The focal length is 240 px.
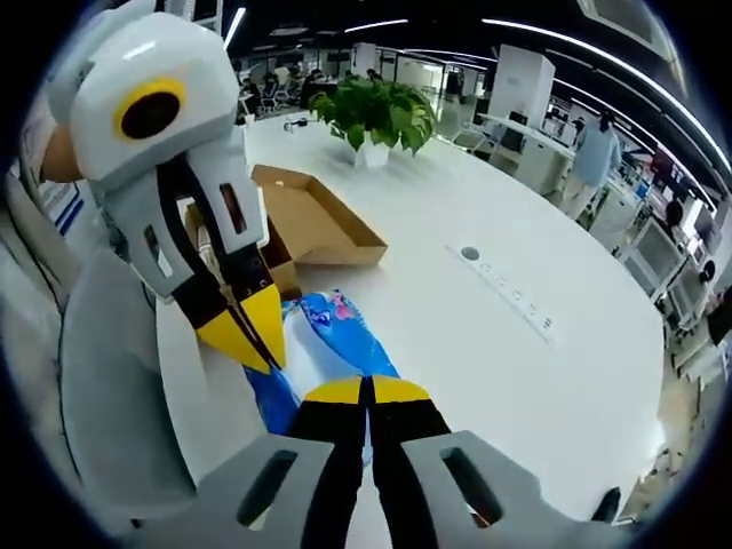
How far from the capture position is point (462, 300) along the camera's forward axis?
14.83 inches

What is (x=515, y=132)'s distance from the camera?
339.2cm

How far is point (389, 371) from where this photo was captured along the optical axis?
14.6cm

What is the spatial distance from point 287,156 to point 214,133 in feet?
2.69

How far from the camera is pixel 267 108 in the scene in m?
4.16

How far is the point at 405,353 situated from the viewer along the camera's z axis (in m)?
0.31

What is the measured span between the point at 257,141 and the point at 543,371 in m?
1.30

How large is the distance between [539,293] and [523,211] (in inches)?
13.47

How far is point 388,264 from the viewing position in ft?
1.39

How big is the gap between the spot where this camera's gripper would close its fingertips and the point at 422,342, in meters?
0.21

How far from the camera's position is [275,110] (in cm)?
430.2

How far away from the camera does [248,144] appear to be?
919 millimetres

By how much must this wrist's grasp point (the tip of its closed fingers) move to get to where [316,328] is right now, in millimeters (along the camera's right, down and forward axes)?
(-44, -18, 20)

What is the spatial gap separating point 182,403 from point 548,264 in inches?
29.51

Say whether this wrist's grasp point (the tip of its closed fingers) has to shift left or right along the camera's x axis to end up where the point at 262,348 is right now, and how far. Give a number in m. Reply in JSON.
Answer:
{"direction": "left", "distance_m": 0.067}

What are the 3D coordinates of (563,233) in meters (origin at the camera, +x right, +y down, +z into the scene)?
(0.603, -0.111, 0.555)

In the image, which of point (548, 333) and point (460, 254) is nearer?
point (548, 333)

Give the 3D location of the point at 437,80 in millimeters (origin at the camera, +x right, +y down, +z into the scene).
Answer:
(1699, -4591, 4326)

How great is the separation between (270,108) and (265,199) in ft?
18.21

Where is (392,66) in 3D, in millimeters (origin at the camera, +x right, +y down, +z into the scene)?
(637, -5063, 4401)

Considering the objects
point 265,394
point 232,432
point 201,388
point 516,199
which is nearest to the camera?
point 265,394

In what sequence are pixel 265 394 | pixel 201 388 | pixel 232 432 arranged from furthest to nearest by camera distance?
pixel 201 388 > pixel 232 432 > pixel 265 394

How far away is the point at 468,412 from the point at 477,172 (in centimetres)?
80.3

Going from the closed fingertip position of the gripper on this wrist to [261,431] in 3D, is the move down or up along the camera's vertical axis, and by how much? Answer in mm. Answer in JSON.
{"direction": "down", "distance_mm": 140}

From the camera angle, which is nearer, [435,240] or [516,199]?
[435,240]

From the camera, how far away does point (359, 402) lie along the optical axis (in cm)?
8.1

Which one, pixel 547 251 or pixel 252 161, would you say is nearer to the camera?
pixel 547 251
